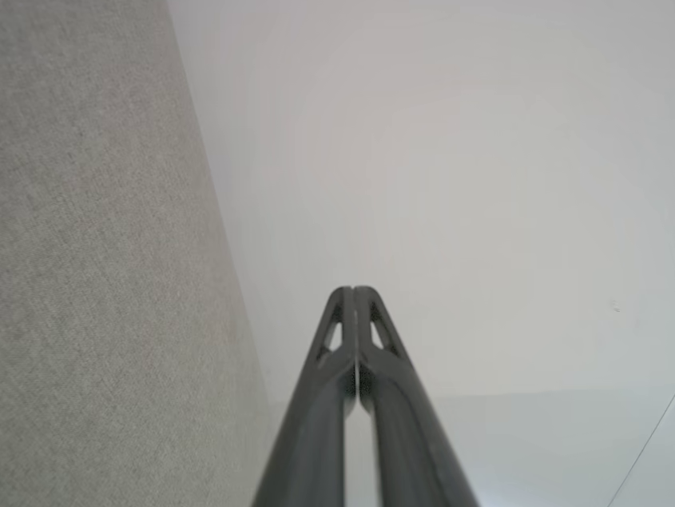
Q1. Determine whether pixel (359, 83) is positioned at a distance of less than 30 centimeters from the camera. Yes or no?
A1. no

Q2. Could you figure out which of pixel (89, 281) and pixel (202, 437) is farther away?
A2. pixel (202, 437)

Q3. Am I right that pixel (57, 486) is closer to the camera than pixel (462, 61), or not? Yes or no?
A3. yes

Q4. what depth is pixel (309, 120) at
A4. 52.6 centimeters

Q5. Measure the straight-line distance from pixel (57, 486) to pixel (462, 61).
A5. 54.1 centimeters

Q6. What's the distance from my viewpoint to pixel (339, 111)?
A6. 51.8 centimeters

